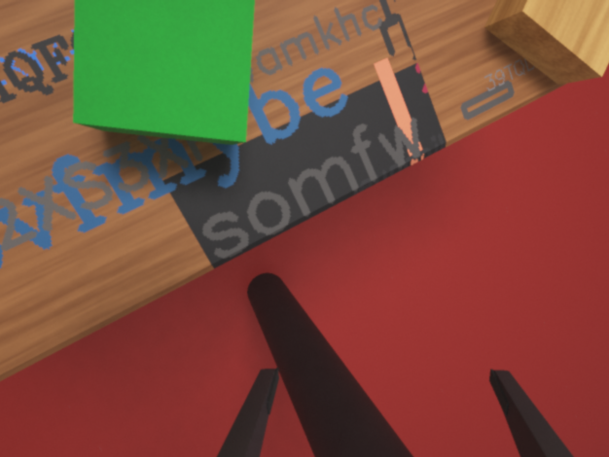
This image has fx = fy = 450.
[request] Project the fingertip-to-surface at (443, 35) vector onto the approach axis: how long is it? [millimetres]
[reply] Around 37 mm to go.
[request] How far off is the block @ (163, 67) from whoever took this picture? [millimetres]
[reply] That's 91 mm.
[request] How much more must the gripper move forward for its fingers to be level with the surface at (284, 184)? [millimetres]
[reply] It's 12 mm.
